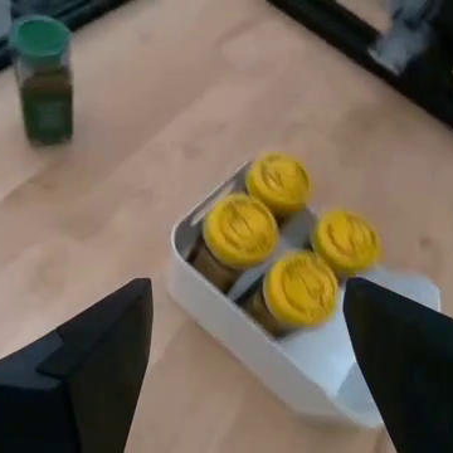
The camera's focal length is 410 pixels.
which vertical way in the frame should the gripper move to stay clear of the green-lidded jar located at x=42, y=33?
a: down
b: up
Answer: a
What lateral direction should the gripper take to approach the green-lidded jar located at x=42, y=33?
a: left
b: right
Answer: a
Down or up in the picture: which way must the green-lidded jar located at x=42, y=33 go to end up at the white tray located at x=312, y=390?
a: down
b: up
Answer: a
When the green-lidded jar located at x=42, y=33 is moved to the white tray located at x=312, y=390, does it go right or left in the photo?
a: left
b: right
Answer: b
